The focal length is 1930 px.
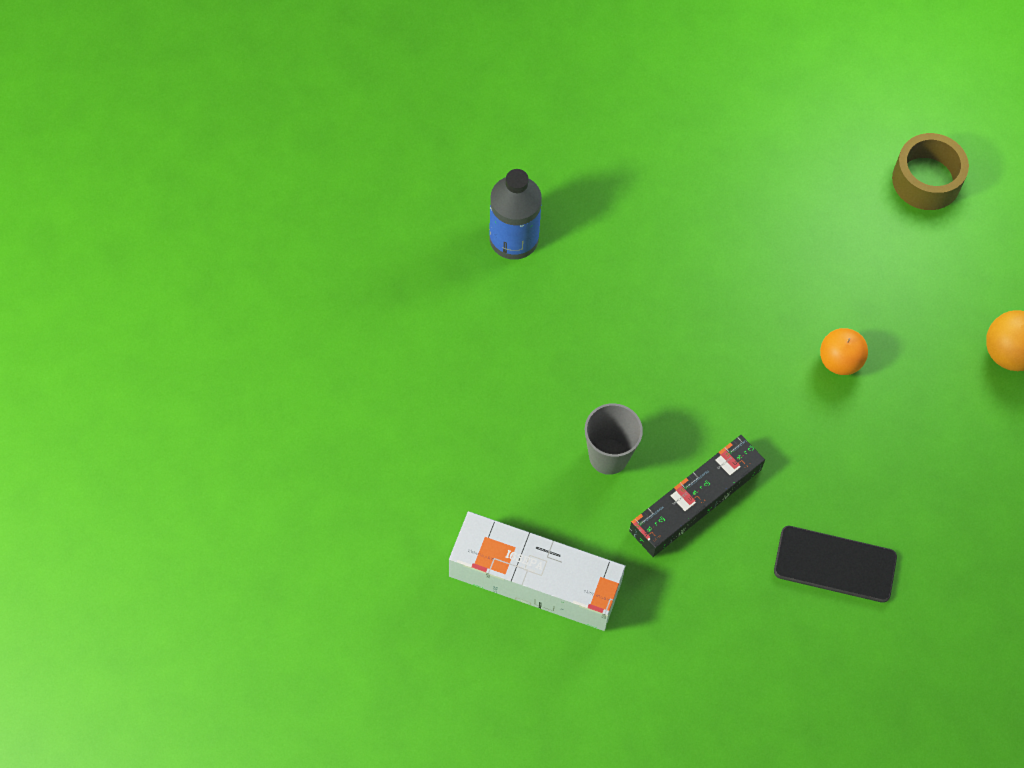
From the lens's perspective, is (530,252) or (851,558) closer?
(851,558)

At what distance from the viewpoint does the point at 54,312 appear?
262.0 cm

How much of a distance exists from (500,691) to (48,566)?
0.601m

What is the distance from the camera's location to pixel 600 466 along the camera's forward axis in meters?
2.513

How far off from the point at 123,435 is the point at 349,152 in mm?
525

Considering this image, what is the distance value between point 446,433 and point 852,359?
21.62 inches

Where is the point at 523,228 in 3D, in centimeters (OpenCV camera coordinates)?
(1.6, -21.0, 259.7)

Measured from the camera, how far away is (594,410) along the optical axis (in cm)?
248.1

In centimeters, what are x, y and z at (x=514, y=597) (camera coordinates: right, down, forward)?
(0.3, 27.2, 245.4)

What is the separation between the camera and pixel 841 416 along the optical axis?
2.583 m

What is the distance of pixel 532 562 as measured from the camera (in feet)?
7.922

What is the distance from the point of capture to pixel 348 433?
2.555 metres

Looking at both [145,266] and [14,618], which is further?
[145,266]

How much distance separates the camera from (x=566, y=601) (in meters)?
2.398

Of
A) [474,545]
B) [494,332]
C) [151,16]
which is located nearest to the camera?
[474,545]

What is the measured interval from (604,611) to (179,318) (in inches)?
28.21

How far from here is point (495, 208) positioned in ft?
8.454
